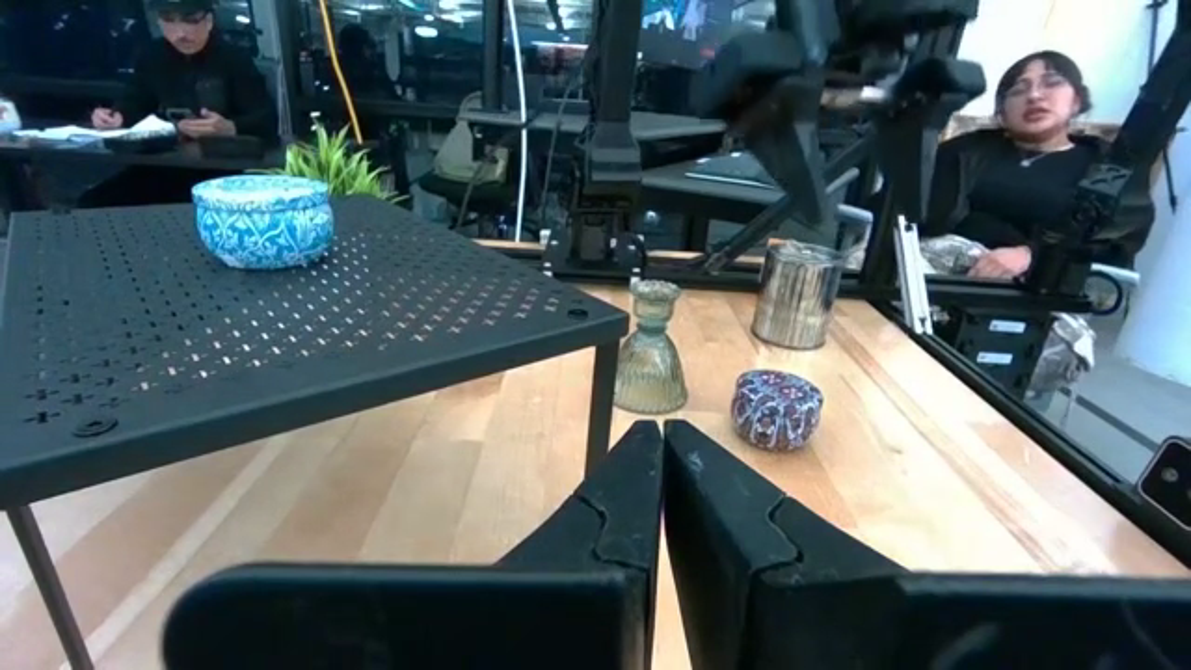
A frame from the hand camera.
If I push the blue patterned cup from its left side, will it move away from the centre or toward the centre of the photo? toward the centre
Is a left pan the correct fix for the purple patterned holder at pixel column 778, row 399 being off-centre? no
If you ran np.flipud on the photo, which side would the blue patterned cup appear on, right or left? left
